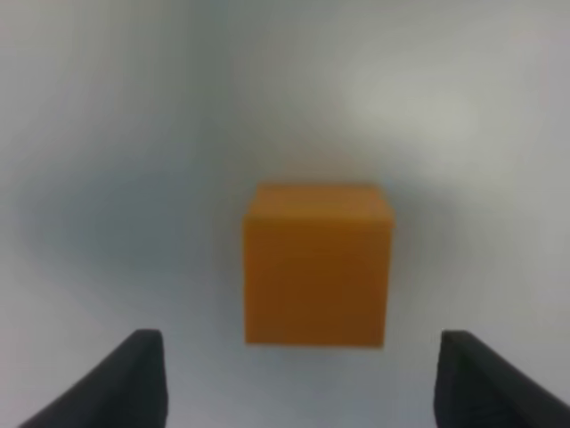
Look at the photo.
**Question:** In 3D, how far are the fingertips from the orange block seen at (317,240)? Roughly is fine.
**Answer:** 1 in

